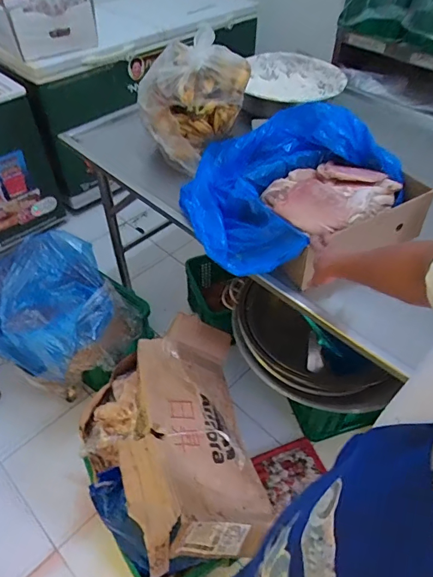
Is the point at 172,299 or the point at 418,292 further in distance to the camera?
the point at 172,299

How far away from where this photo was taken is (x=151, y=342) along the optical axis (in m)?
1.273

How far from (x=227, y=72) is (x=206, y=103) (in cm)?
11.8

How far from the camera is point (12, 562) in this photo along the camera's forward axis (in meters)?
1.338

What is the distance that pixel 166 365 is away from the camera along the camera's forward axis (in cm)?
124.4

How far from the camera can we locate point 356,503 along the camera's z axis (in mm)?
320

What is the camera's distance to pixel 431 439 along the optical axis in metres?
0.272

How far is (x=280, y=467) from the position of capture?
1.466 metres

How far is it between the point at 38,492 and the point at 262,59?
1812 mm

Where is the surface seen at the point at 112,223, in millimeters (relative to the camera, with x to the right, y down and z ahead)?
(-412, -257, 1638)

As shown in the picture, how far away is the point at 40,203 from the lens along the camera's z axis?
2039 mm

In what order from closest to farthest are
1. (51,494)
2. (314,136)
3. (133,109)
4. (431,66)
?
(314,136), (133,109), (51,494), (431,66)

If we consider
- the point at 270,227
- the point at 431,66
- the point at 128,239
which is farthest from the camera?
the point at 128,239

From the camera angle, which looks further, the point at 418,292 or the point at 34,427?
the point at 34,427

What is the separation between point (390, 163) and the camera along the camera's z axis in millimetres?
1136

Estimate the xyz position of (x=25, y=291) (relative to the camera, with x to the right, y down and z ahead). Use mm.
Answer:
(-649, 10, 1411)

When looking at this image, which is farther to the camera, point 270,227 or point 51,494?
point 51,494

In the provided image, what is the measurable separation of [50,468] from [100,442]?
0.485 m

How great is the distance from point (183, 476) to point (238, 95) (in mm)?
1136

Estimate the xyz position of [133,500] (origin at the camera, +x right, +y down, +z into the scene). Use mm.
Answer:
(-193, 495, 969)

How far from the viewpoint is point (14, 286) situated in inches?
55.80

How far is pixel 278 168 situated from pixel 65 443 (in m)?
1.255

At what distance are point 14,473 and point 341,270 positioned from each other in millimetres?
1400
